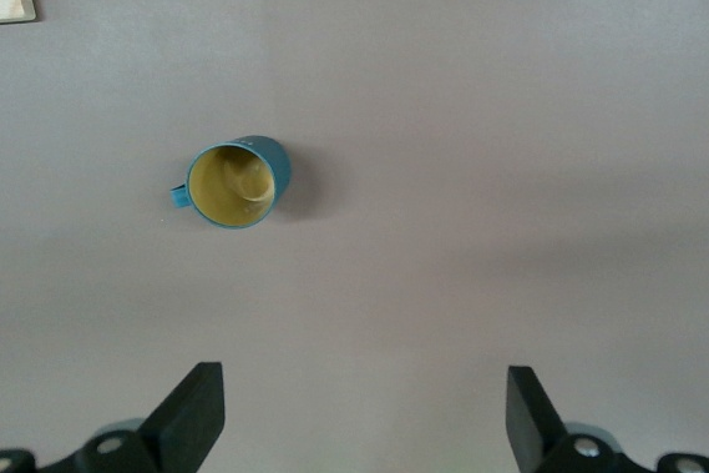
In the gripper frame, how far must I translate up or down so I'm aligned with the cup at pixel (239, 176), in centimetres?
up 4.3
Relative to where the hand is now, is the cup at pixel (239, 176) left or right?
left
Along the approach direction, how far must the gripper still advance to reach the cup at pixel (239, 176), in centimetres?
37.5
